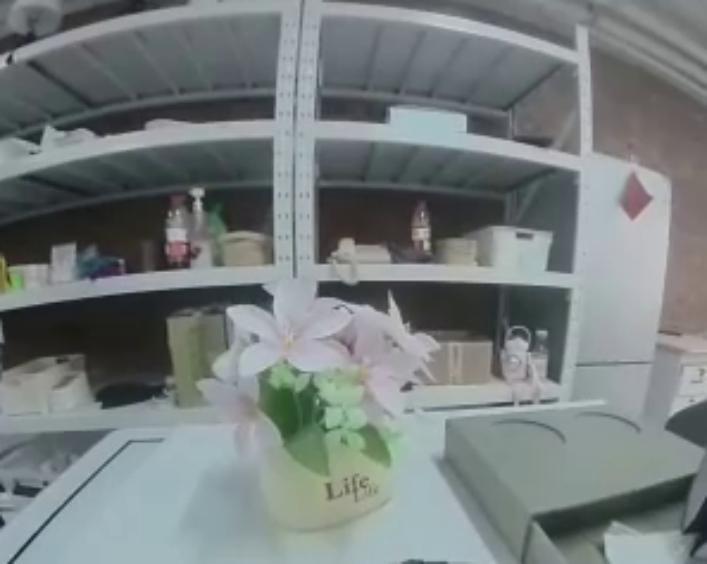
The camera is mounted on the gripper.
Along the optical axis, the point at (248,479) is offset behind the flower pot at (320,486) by 8.6cm.
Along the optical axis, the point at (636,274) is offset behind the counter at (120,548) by 104.5cm.
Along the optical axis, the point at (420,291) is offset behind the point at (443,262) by 55.7cm.
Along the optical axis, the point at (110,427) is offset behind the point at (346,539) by 81.8cm.
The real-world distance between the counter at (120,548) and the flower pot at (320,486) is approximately 18.4cm.
